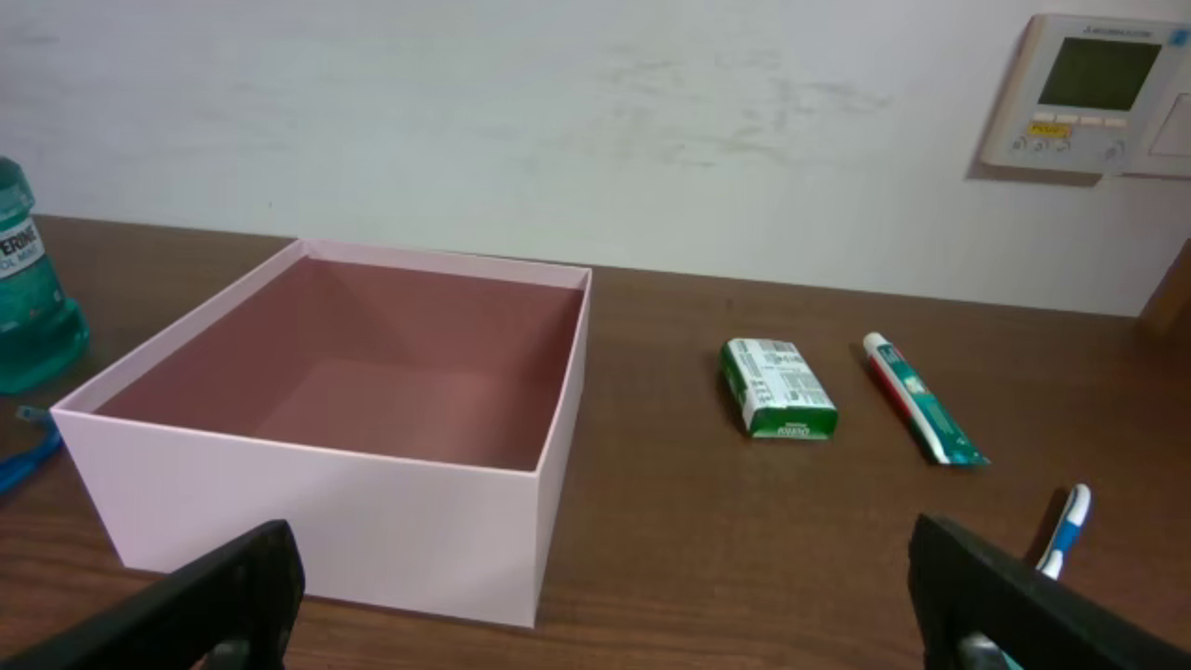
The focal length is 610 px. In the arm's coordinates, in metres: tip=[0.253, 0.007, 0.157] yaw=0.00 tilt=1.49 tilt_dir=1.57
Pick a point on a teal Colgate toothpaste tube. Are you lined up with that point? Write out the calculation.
Teal Colgate toothpaste tube: at (950, 445)
Where the gripper would land if it went straight down: below the picture
Error right in the picture ≈ 0.244 m
Error up in the picture ≈ 0.240 m
Picture right, in the arm's axes = (cos(yaw), sin(yaw)) = (cos(0.00), sin(0.00)) = (1.000, 0.000)
Picture up, in the arm's axes = (-sin(yaw), cos(yaw)) = (0.000, 1.000)
Move = error right · picture right + error up · picture up = 0.244 · (1.000, 0.000) + 0.240 · (0.000, 1.000) = (0.244, 0.240) m
Target = tip + move = (0.253, 0.007) + (0.244, 0.240) = (0.497, 0.247) m
Length of the move = √(0.244² + 0.240²) = 0.342 m
Lined up (within 0.02 m)? 0.342 ≥ 0.02, so no
